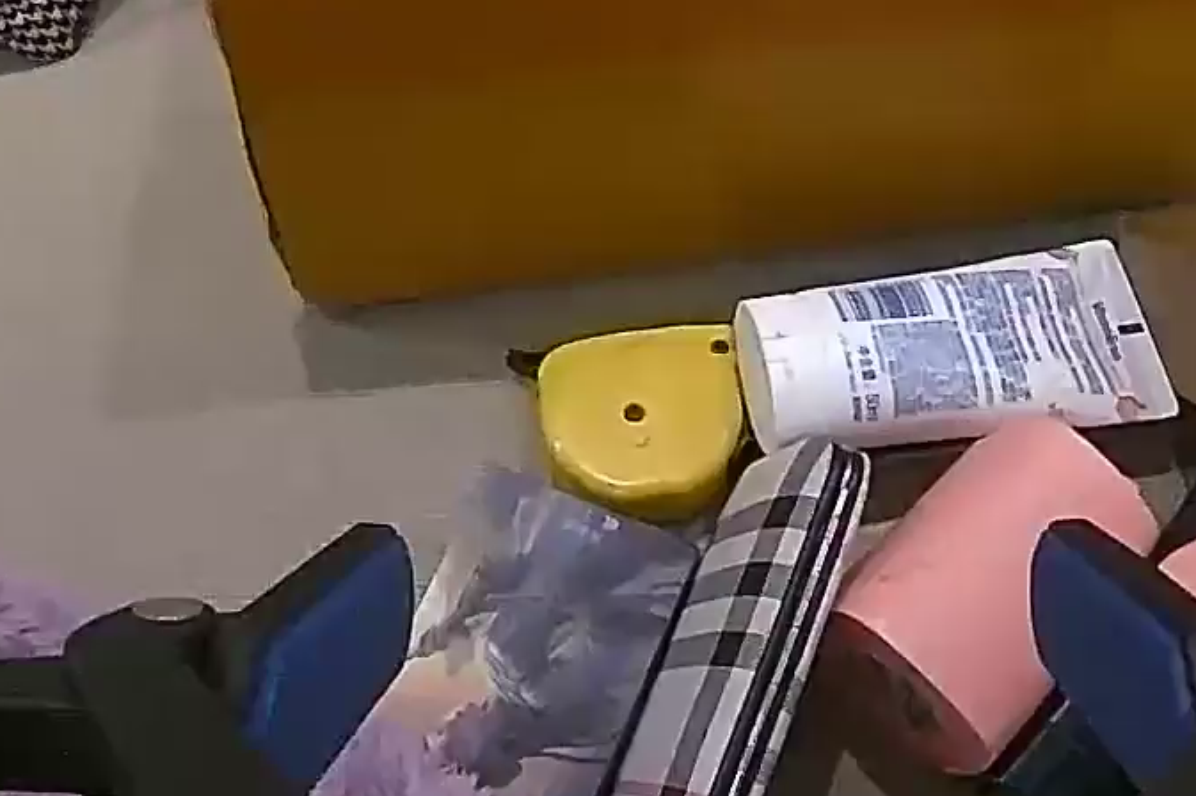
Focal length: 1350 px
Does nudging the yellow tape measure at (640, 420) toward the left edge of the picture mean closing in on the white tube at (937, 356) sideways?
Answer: No.
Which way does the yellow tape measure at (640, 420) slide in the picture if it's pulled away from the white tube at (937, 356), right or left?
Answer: Left.
